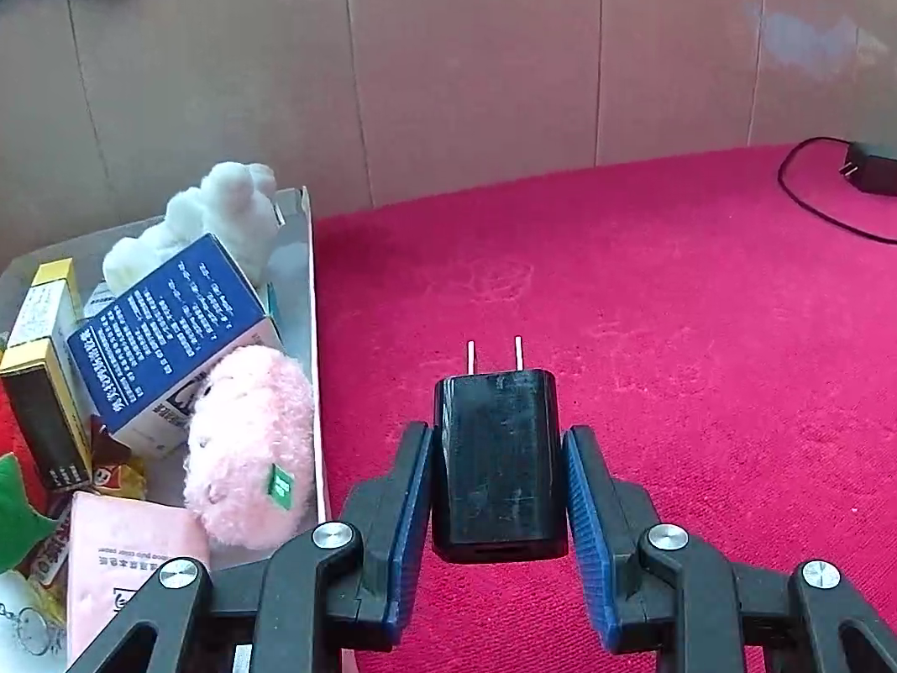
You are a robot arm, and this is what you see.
Would pushing the black two-prong plug adapter at (500, 480) toward the white plush at (229, 202) send it rightward in this image?
(a) no (b) yes
a
If a lamp at the camera lit two equally pale objects, which would get less light, the black two-prong plug adapter at (500, 480) or the white plush at (229, 202)?
(a) the white plush (b) the black two-prong plug adapter
a
If a crop mistakenly cut the part of the magenta-pink cloth at (728, 339) out of the photo, which half was removed, right or left?
(a) right (b) left
a
Once the image is turned upside down by a half-turn rotation, is the black two-prong plug adapter at (500, 480) on the left or right of the white plush at (229, 202)?
(a) right (b) left
b
